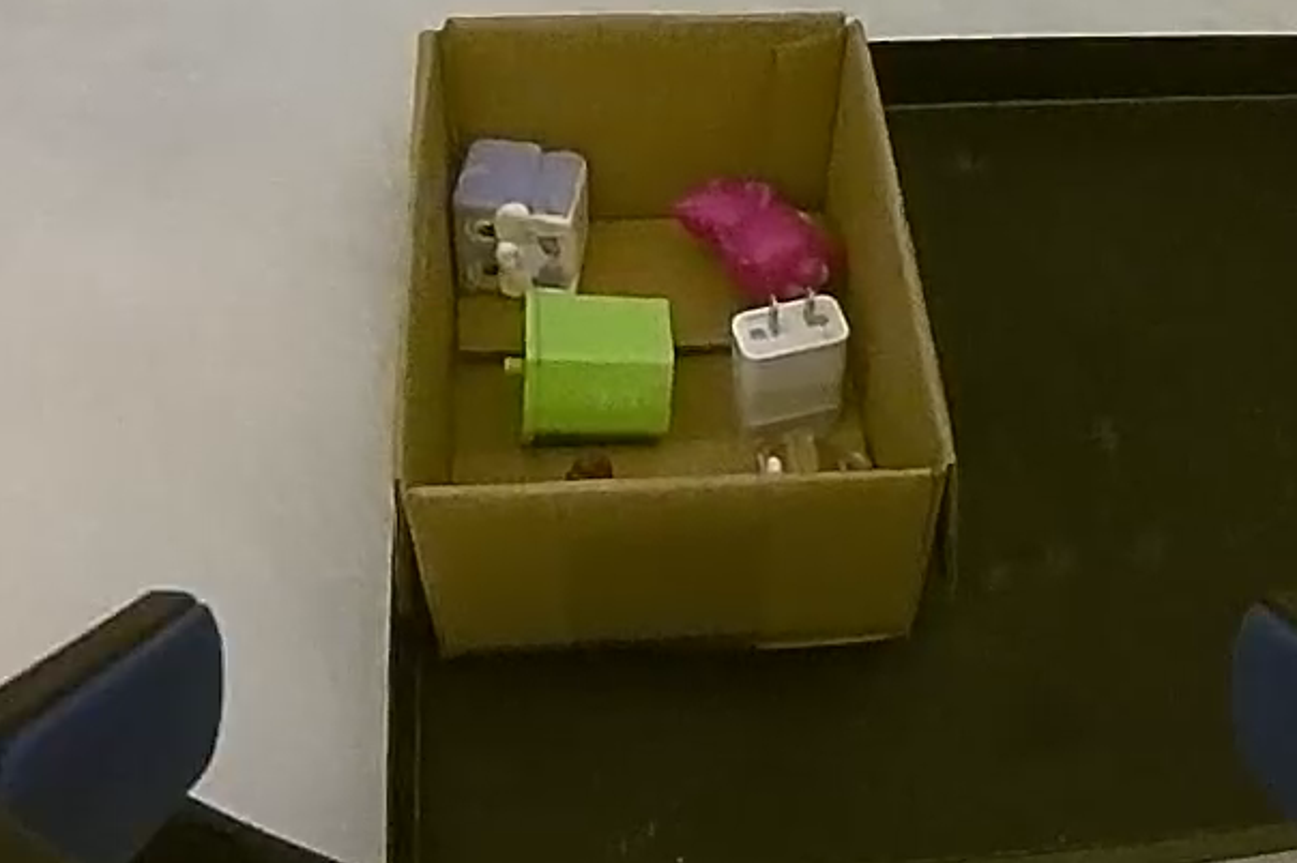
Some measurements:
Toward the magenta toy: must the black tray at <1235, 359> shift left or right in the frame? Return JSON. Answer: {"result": "left"}
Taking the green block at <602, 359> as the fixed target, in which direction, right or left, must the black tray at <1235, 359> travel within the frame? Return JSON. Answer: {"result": "left"}
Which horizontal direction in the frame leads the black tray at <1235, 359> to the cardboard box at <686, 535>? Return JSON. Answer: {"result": "left"}
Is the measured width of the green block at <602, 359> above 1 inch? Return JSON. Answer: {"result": true}
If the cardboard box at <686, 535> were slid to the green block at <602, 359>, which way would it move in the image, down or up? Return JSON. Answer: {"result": "up"}
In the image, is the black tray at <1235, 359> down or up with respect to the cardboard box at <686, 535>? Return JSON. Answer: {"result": "up"}
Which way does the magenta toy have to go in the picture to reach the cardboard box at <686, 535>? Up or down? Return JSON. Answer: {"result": "down"}
